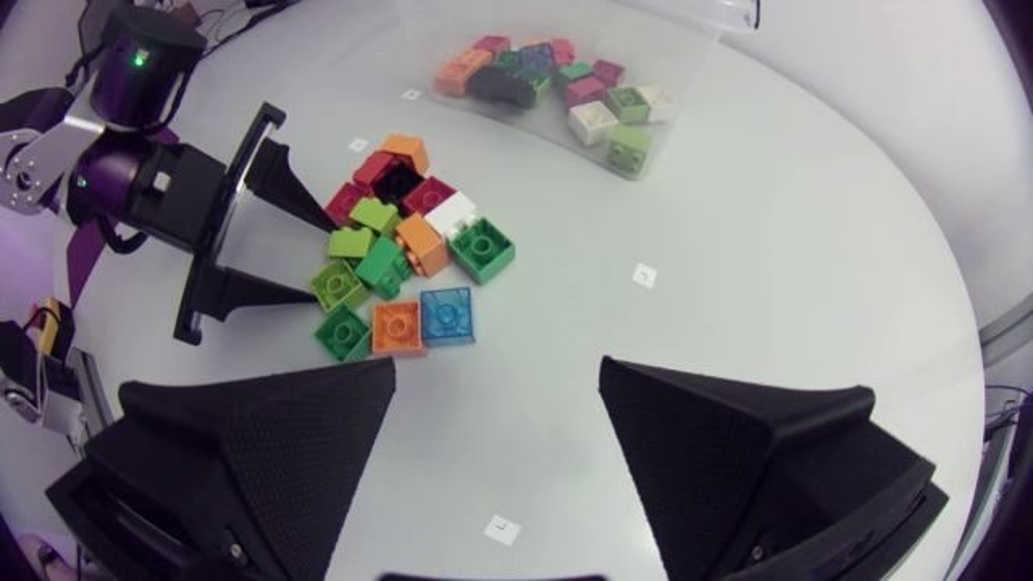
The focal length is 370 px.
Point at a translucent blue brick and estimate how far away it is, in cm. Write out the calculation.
Position in the image: (446, 307)
Edges: (422, 319), (472, 315)
Apparent span = sqrt((472 - 422)**2 + (319 - 315)**2) = 50 px
Real span ~ 3.2 cm
Distance from the camera = focal length * real span / apparent span = 370 * 3.2 / 50 = 23.7 cm
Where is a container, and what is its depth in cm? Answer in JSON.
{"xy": [604, 110], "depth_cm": 23.8}
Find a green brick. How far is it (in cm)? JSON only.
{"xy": [342, 333], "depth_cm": 22.8}
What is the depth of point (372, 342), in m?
0.23
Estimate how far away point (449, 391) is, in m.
0.22
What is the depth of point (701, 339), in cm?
22.6
